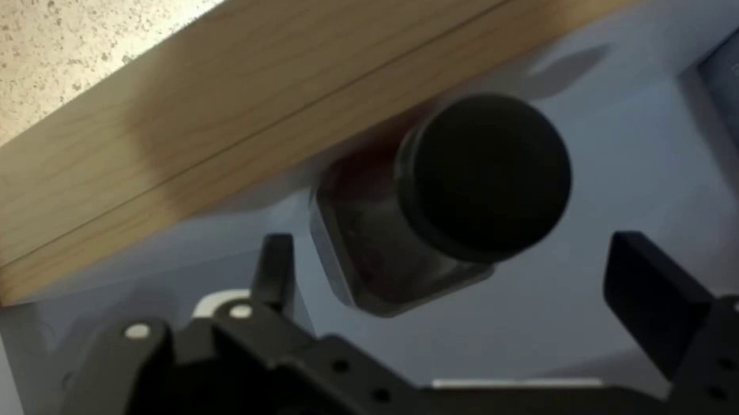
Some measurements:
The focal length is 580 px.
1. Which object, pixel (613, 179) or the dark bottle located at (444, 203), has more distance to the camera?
pixel (613, 179)
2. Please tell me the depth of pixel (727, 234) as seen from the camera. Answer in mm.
around 403 millimetres
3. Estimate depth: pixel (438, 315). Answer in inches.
around 19 inches
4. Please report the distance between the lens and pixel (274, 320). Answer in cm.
around 11 centimetres
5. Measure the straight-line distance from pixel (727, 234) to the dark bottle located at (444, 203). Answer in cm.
around 34 centimetres
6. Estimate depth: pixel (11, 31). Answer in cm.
around 65 centimetres
